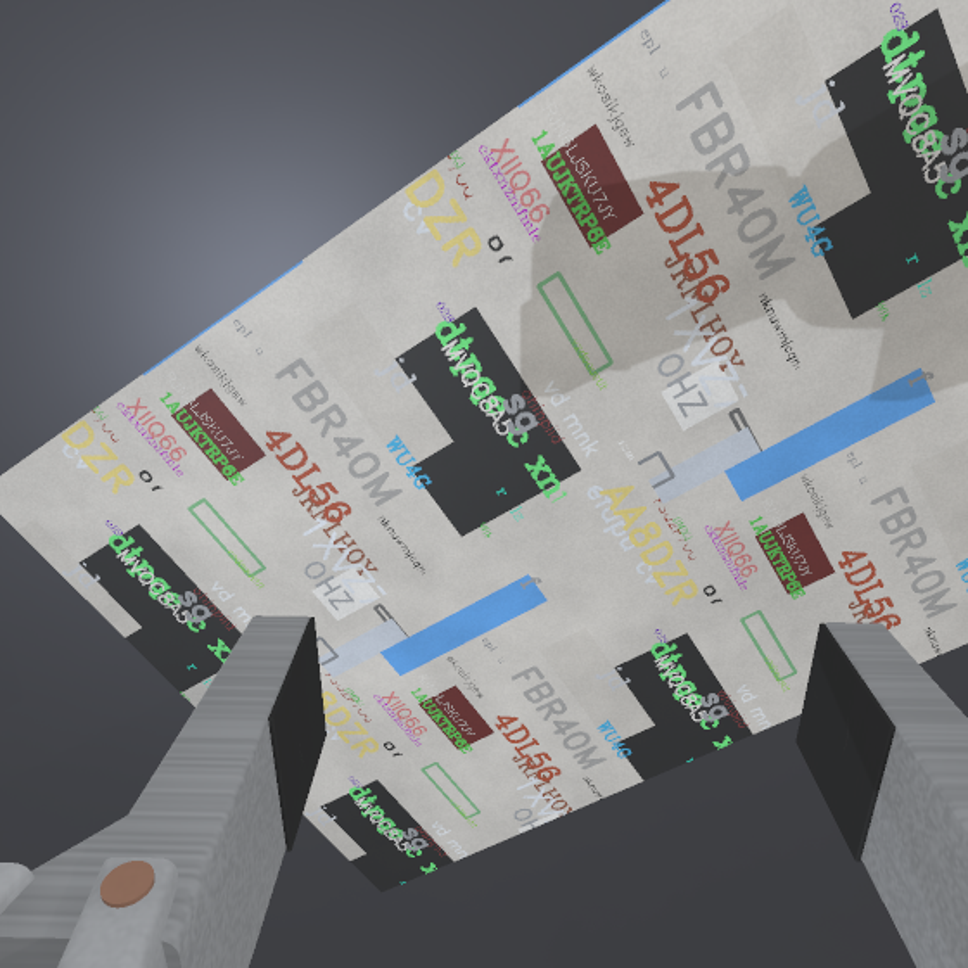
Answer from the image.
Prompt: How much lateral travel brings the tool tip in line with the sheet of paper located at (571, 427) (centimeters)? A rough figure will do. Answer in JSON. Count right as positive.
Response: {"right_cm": 1}

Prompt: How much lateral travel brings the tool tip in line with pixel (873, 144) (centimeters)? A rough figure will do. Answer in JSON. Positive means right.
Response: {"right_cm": 8}

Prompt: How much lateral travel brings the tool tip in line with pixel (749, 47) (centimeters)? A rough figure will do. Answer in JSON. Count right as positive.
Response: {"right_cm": 5}

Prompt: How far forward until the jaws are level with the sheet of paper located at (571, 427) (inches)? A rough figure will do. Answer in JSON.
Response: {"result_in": 4}

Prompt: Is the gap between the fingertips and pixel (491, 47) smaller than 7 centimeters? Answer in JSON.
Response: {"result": false}

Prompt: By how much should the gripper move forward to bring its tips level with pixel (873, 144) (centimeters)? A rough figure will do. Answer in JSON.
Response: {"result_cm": 11}

